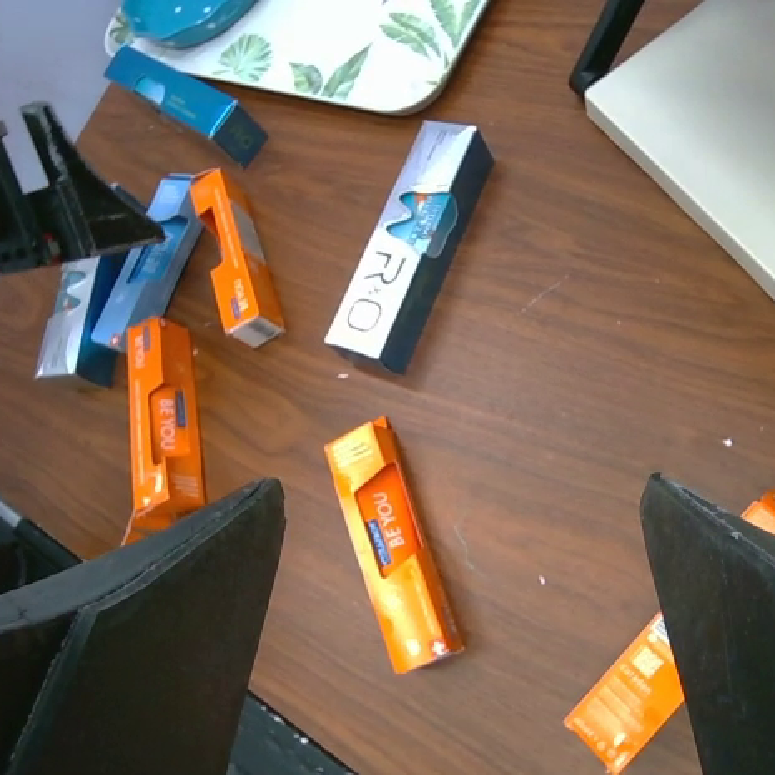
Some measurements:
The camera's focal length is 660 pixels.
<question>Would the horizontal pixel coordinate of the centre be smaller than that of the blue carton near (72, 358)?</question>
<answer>No.</answer>
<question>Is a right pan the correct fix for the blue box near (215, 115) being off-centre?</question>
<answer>No.</answer>
